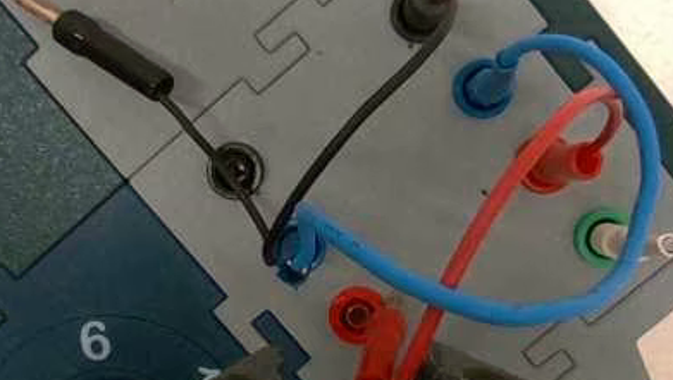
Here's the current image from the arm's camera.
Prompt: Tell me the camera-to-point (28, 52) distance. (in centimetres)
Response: Estimated at 17.4 cm.

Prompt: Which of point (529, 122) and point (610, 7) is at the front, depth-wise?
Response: Going with point (529, 122).

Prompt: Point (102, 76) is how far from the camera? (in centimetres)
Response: I'd estimate 17.4 cm.

